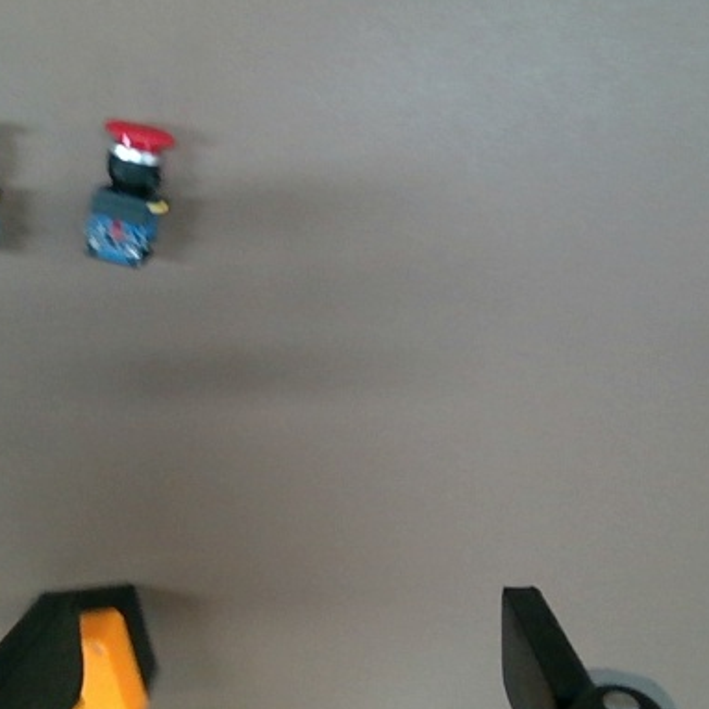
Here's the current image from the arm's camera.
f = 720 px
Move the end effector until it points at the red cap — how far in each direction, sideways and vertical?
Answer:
90 mm left and 144 mm up.
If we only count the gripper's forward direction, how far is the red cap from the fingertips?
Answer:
252 mm.
